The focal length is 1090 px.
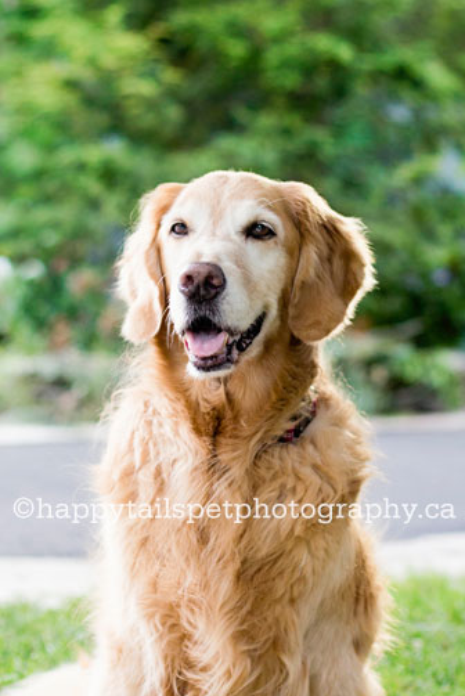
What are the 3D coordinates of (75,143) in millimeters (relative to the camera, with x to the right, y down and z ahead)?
(-1335, -1742, 9203)

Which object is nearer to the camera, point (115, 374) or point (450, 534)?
point (115, 374)

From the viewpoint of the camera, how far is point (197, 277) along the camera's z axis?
2.35m

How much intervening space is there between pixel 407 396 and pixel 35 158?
3.73 metres

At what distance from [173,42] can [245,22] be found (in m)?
0.78

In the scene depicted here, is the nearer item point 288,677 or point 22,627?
point 288,677

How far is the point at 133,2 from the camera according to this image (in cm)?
981

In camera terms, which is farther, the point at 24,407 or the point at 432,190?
the point at 432,190

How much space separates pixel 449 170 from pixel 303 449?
921 cm

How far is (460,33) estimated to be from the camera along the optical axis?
10.8 meters

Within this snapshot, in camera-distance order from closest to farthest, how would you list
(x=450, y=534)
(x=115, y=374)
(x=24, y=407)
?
(x=115, y=374), (x=450, y=534), (x=24, y=407)

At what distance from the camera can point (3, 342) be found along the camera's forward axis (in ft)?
32.5

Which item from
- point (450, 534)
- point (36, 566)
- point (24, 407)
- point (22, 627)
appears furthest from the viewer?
point (24, 407)

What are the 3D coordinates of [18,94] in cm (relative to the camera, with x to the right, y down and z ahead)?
(-179, -212, 903)

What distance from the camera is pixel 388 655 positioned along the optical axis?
3.74 meters

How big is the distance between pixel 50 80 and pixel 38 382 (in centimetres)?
254

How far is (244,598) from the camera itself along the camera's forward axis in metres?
2.35

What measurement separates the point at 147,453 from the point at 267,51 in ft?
25.0

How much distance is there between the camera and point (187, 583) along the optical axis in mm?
2347

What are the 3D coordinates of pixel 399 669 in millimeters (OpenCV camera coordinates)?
(547, 1054, 3662)

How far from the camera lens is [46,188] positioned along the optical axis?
9345mm

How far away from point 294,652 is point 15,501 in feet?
11.8

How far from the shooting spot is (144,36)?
31.1 ft
